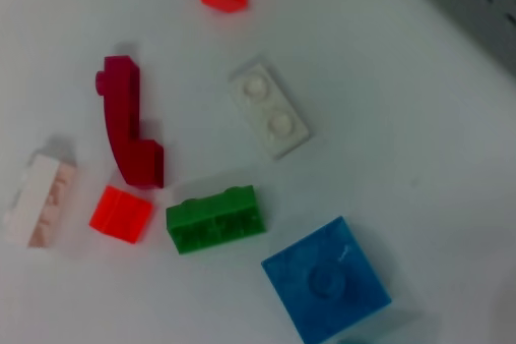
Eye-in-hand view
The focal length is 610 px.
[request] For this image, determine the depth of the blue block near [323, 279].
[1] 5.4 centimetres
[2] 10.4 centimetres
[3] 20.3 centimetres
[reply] 3
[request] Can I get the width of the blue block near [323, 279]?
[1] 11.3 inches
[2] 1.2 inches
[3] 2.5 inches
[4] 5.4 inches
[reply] 2
